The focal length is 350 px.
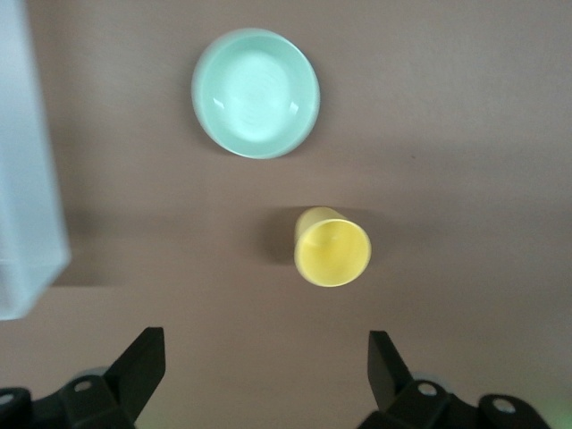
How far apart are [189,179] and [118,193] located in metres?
0.085

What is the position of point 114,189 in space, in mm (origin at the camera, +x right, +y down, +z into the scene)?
(-202, -33, 400)

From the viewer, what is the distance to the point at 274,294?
46.0 cm

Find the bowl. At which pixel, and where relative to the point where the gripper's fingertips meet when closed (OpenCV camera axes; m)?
(256,93), offset (-0.026, -0.201, 0.219)

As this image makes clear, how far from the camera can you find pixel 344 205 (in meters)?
0.433

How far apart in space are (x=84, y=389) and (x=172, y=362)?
0.414 metres

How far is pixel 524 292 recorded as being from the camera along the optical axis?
0.495 m

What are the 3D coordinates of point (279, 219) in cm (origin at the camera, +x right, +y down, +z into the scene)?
(-1.2, 0.1, 43.0)

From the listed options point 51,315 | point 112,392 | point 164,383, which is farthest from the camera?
point 164,383

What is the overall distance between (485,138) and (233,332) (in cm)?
40.8

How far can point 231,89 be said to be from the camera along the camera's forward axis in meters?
0.378

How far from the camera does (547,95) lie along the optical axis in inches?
16.33

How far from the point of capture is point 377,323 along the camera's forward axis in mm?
489

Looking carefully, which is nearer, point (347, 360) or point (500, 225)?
point (500, 225)

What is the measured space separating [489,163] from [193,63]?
0.373 metres

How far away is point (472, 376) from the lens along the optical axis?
1.743 feet

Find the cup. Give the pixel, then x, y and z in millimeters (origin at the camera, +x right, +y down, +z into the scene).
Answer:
(332, 248), at (52, 36, 412)

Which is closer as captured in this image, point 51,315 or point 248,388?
point 51,315

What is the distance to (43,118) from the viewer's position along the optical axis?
371mm
